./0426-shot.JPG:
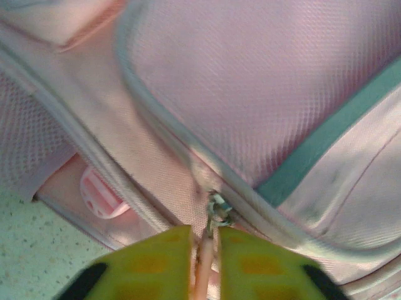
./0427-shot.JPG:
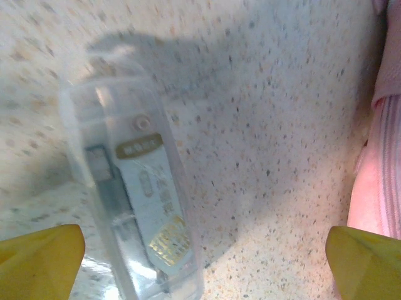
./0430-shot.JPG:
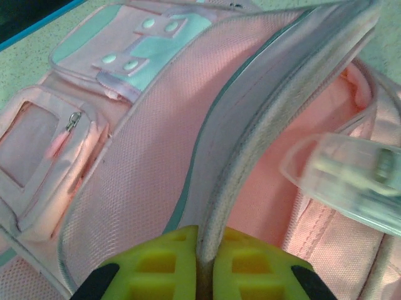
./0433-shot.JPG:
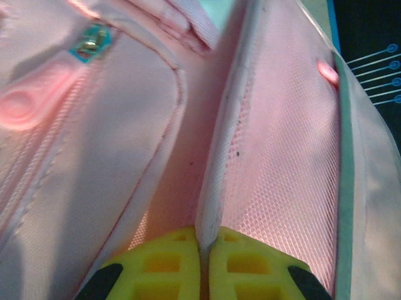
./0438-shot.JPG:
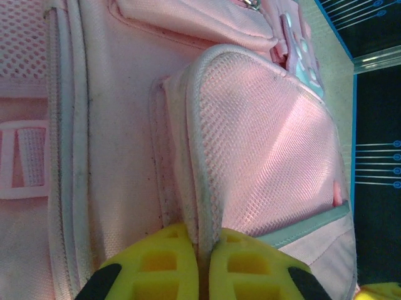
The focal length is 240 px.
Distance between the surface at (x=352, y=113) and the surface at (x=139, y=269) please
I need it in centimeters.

81.3

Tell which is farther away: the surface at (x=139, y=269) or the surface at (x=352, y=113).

surface at (x=352, y=113)

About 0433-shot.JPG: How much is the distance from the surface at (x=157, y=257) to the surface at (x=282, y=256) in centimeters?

3.5

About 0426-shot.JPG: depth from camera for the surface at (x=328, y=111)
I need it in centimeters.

10.2

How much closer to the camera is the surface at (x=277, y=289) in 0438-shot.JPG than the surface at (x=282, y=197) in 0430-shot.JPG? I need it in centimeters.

9.2

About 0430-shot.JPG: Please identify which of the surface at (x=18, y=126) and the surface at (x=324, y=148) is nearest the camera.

surface at (x=324, y=148)

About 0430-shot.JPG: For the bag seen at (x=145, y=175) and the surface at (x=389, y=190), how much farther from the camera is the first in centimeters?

5.1

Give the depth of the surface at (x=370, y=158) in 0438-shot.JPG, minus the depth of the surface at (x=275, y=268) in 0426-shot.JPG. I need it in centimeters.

62.1

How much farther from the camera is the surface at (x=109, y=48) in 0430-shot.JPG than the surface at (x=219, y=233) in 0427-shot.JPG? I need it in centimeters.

8.5

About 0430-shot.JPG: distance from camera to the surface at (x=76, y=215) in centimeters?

16.3

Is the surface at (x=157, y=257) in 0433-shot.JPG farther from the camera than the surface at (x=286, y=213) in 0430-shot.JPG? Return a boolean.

false

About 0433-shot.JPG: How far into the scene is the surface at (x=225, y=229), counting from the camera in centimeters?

8.3

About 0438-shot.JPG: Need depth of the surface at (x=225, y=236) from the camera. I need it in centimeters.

7.9

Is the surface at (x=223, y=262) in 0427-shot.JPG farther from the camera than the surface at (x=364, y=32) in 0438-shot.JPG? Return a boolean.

false

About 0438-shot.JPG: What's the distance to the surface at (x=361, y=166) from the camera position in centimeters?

69.4

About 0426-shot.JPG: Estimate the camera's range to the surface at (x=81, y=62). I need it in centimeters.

11.8

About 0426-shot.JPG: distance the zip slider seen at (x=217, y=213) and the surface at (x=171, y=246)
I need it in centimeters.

2.5

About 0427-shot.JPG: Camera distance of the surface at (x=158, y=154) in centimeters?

11.2

